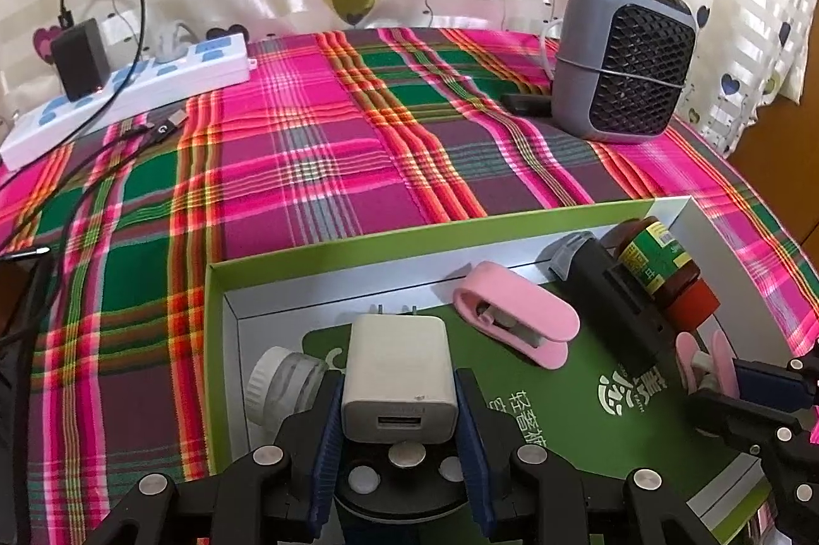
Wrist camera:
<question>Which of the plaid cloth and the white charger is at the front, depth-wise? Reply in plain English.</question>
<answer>The white charger, I think.</answer>
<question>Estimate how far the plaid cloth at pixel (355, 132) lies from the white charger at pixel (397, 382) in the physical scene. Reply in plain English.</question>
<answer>It comes to 6.9 inches.</answer>
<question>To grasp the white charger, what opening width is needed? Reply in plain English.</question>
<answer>It's about 1.2 inches across.</answer>
